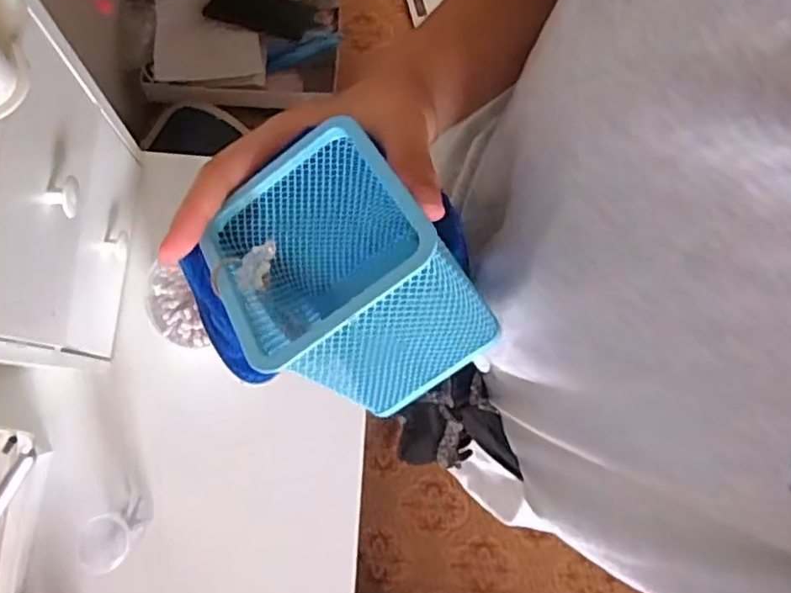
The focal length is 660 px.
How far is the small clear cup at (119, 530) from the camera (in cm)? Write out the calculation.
Endpoints: (139, 494), (87, 571)
Physical size ≈ 8.0 cm
Apparent size = √((139 − 87)² + (571 − 494)²) = 93 px
Distance from the camera = focal length × physical size ÷ apparent size = 660 × 8.0 ÷ 93 = 56.8 cm
